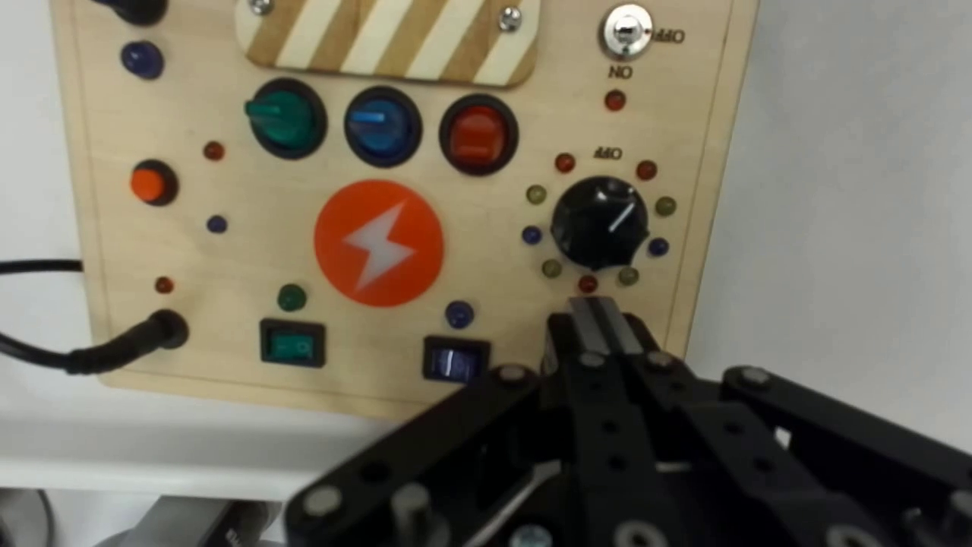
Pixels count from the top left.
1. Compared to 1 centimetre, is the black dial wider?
Yes.
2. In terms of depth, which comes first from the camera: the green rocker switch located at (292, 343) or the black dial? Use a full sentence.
In this photo, of the green rocker switch located at (292, 343) and the black dial, the one closer to the camera is the black dial.
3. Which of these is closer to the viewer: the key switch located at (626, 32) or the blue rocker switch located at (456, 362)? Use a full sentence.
Looking at the key switch located at (626, 32) and the blue rocker switch located at (456, 362), the camera sits closer to the key switch.
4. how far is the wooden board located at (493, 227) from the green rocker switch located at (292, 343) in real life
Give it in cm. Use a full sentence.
Between the green rocker switch located at (292, 343) and the wooden board, the distance is 7.6 centimetres.
